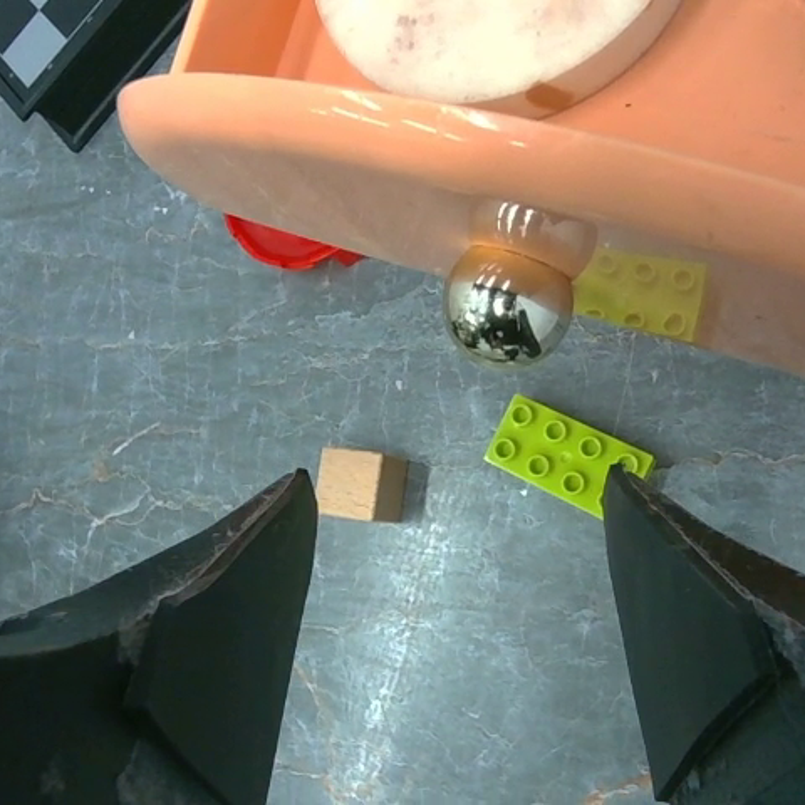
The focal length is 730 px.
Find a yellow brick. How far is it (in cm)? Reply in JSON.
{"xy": [569, 457], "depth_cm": 29.7}
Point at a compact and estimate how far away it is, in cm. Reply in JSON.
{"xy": [480, 34], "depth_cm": 15.1}
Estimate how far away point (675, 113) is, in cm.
14.8
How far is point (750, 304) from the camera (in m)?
0.103
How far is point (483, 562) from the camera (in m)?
0.321
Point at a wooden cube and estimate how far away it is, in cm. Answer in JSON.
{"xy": [363, 483], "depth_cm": 31.3}
